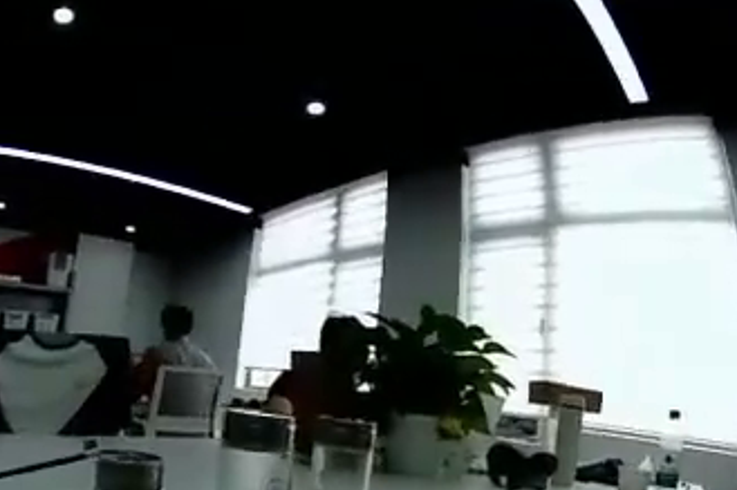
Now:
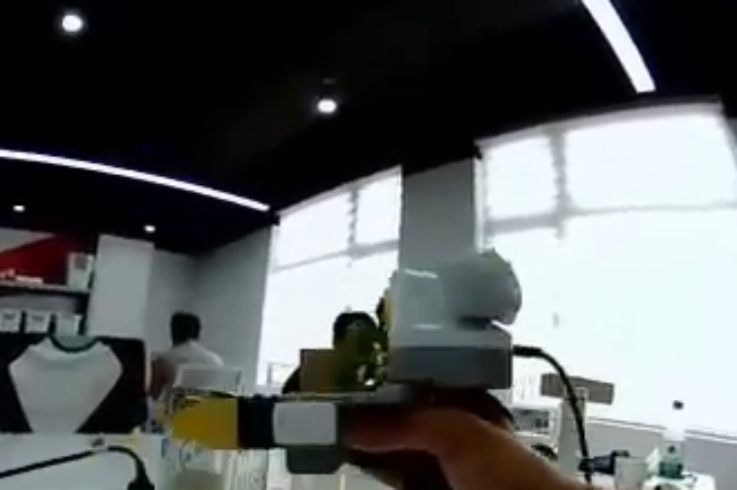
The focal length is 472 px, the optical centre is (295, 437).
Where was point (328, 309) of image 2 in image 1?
[313, 313]
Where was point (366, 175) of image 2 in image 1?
[352, 180]
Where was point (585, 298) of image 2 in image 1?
[572, 309]
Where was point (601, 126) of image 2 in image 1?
[591, 136]
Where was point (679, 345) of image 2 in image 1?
[668, 359]
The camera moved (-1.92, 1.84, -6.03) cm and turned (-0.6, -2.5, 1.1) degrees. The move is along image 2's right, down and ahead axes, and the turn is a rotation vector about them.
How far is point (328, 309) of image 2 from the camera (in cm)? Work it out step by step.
Same point in image 1: (313, 313)
Lens distortion: small
Without the rotation = (313, 313) rotated by (0.6, 2.5, -1.1) degrees = (331, 307)
Shift in x = 331 - 328 = 3 px, too small to triangulate
Depth: about 373.8 cm
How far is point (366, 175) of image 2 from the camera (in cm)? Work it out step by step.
Same point in image 1: (352, 180)
Lens distortion: too large to triangulate
Depth: about 325.8 cm
